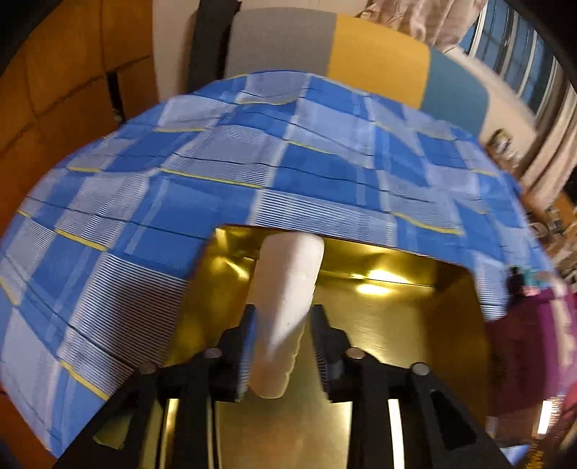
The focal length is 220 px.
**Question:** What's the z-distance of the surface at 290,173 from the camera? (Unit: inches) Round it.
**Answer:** 12 inches.

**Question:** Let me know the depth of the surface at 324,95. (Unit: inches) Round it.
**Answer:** 17 inches.

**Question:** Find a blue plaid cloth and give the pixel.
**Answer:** 216,162

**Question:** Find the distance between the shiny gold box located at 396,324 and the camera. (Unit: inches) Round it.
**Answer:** 8 inches.

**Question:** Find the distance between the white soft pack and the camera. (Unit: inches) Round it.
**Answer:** 4 inches.

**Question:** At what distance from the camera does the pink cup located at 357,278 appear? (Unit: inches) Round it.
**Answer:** I don't see any pink cup in this image.

